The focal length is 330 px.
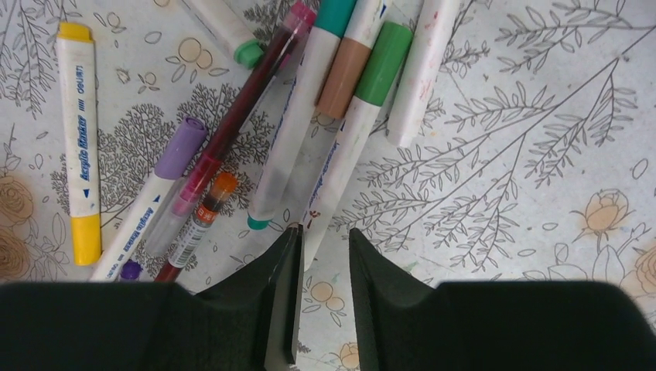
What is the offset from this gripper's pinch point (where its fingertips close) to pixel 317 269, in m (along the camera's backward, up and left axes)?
(-0.022, -0.023, 0.004)

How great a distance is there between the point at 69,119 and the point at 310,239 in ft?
0.41

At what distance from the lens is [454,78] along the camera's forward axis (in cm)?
13.4

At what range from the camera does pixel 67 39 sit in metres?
0.14

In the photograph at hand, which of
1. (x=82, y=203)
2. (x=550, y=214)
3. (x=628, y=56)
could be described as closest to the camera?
(x=628, y=56)

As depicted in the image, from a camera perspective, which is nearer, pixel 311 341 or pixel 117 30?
pixel 117 30

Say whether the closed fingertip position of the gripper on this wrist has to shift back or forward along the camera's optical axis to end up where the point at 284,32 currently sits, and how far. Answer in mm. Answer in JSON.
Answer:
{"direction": "back", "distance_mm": 18}

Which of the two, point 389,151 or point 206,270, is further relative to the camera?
point 206,270

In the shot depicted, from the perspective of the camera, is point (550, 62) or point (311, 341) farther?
point (311, 341)

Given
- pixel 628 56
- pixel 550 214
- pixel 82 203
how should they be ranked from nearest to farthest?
pixel 628 56 → pixel 550 214 → pixel 82 203

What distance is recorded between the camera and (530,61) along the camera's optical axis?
5.05 inches

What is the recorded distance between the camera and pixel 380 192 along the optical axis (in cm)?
15.4

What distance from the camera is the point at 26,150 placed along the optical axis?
176 millimetres

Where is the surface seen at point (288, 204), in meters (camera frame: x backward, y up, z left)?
(-0.163, -0.007, 0.020)

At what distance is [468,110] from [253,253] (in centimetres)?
12.3

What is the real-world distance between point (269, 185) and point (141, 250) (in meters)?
0.09

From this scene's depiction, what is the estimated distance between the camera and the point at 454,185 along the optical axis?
14.7cm

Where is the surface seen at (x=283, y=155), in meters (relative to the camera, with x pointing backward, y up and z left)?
(-0.148, 0.015, 0.020)

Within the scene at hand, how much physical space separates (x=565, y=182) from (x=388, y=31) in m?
0.10

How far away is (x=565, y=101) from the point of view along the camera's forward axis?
13.1cm

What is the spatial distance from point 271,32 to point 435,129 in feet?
0.27

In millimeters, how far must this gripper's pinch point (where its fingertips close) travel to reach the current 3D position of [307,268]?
30

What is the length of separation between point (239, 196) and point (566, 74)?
15.0 cm

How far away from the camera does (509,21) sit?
0.411 feet

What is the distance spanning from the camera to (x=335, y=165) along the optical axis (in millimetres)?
146

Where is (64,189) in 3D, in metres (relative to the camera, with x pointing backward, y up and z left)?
(-0.180, 0.000, 0.145)

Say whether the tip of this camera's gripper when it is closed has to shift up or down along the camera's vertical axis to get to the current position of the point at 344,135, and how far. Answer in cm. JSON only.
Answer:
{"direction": "up", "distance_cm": 4.1}
